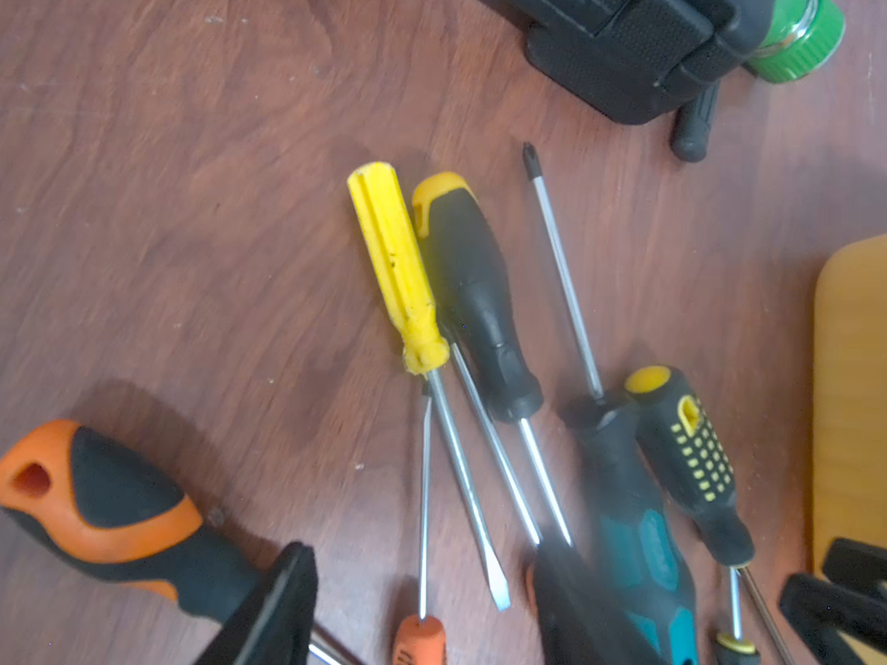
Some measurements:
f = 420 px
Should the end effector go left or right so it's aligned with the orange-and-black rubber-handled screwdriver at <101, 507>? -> The orange-and-black rubber-handled screwdriver at <101, 507>? left.
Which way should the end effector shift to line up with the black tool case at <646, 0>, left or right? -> That's right.
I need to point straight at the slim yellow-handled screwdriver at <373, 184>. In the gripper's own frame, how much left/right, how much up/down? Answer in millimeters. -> Move the gripper 19 millimeters to the left and 59 millimeters up.
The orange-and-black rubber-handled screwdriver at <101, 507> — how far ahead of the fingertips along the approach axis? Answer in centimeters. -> Something like 0.8 centimeters.
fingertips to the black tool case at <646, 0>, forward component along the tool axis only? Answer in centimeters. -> About 11.0 centimeters along the axis.
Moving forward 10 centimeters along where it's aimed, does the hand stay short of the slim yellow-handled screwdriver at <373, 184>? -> No.
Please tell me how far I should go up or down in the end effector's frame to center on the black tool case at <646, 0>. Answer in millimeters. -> The up/down offset of the black tool case at <646, 0> from the tool axis, in the gripper's frame, is 111 millimeters up.
